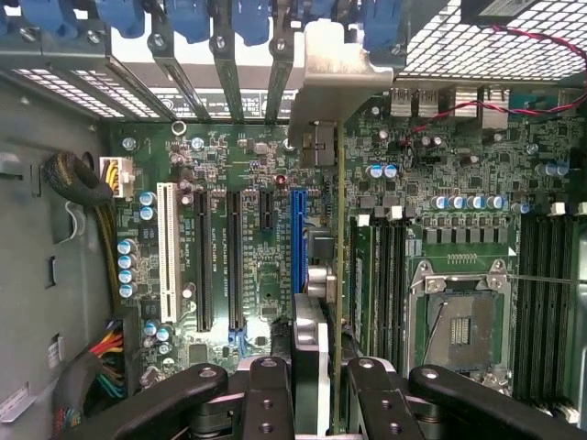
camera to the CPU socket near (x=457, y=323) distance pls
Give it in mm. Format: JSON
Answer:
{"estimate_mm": 254}
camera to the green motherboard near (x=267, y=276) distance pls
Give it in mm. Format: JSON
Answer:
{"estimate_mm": 239}
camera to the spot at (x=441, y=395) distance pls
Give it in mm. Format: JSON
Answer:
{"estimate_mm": 92}
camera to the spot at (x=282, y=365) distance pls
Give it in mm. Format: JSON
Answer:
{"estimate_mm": 106}
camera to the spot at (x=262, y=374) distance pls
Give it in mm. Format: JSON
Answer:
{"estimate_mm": 99}
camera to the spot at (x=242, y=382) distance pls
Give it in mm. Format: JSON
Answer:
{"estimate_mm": 102}
